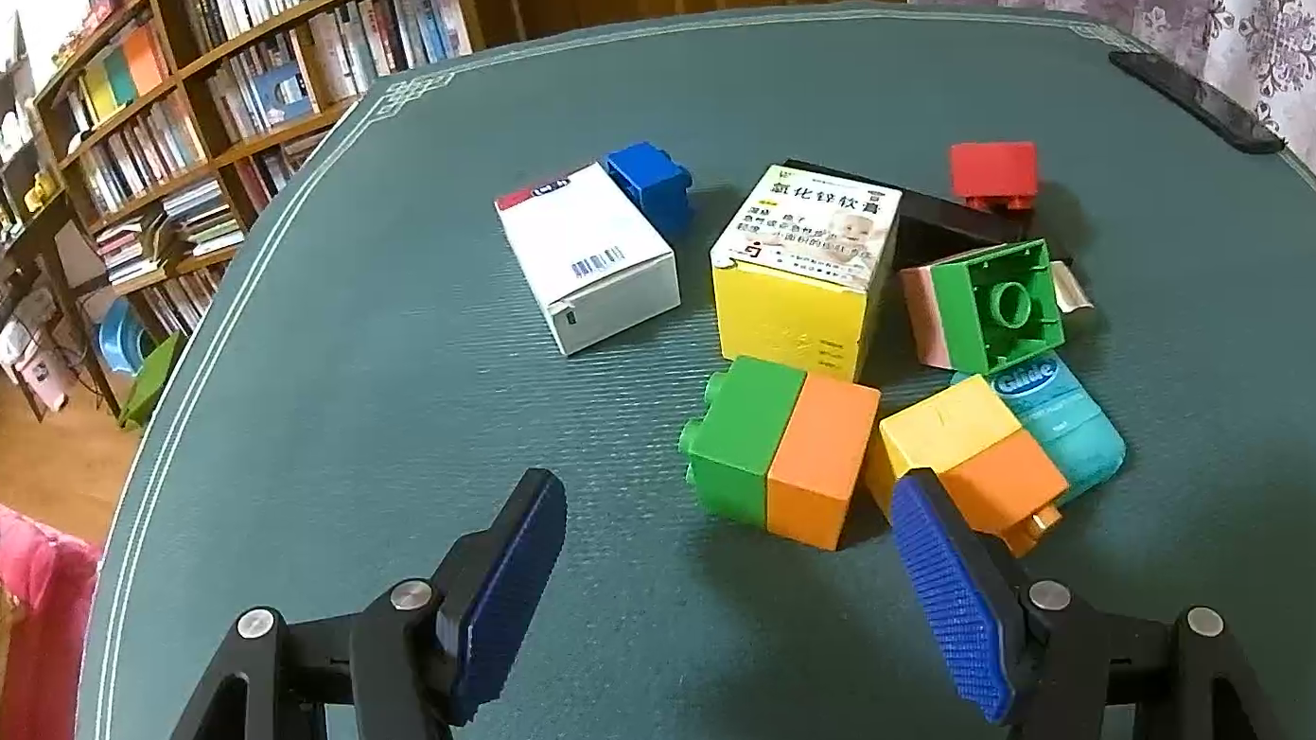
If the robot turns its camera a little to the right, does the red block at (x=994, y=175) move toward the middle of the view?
Yes.

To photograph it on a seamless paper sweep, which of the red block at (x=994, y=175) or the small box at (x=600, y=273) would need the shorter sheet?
The red block.

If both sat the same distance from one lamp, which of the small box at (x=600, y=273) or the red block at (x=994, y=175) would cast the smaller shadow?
The red block.

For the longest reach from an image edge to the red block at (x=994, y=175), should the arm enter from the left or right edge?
Left.

